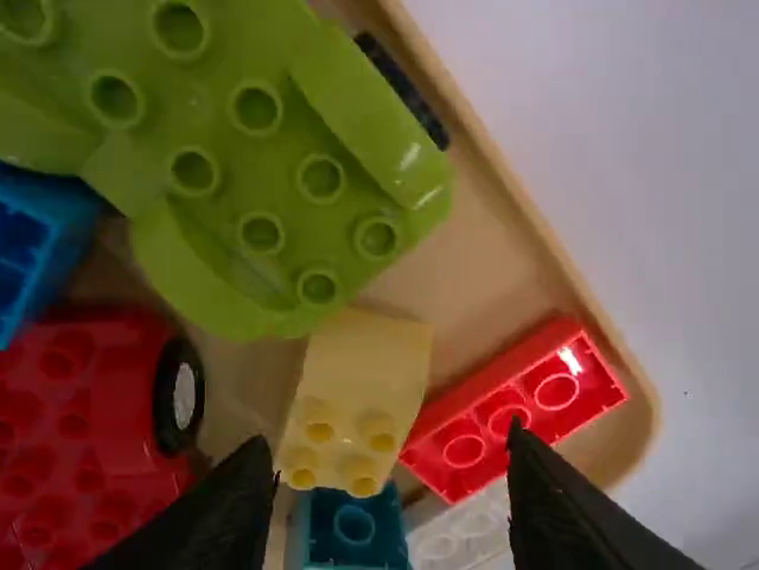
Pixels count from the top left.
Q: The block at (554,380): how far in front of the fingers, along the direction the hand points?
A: Around 37 millimetres.
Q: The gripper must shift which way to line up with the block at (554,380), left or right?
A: Right.
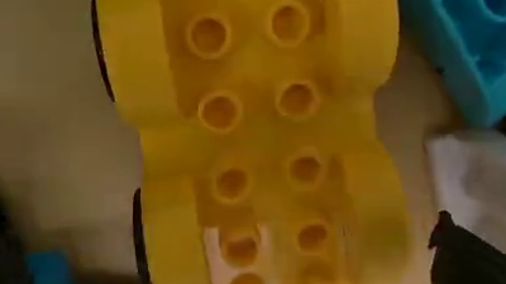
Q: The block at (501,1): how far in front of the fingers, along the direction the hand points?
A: Around 38 millimetres.
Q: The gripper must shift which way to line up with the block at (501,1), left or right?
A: Right.
